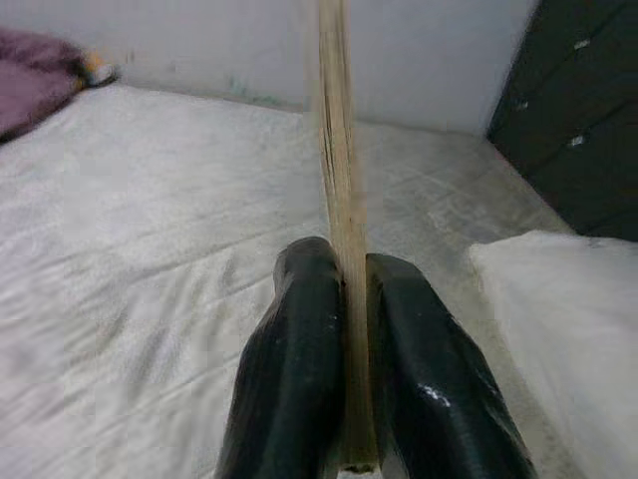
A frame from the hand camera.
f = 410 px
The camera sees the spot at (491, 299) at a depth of 629 mm.
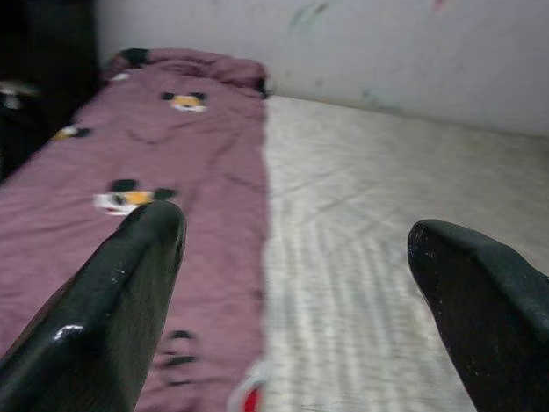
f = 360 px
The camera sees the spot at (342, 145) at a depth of 1040 mm.
